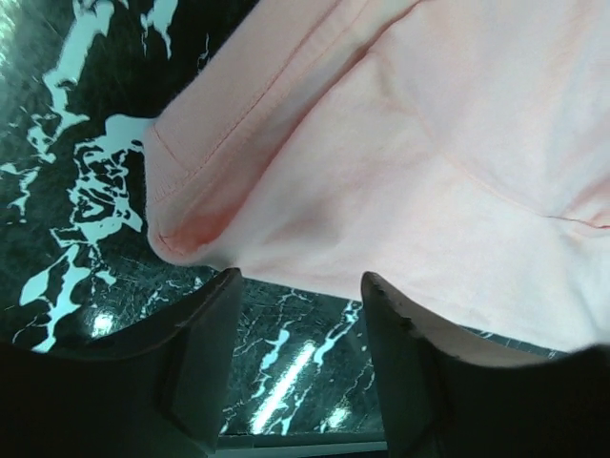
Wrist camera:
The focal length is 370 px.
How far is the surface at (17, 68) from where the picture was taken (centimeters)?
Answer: I'd say 10.0 cm.
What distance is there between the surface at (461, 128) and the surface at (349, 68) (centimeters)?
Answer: Best guess: 6.8 cm.
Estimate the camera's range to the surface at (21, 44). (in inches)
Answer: Close to 3.9 in.
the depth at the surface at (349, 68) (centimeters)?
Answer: 13.8 cm from the camera.
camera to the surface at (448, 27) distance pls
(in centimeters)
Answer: 14.5 cm from the camera.
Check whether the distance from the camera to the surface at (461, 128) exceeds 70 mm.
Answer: yes
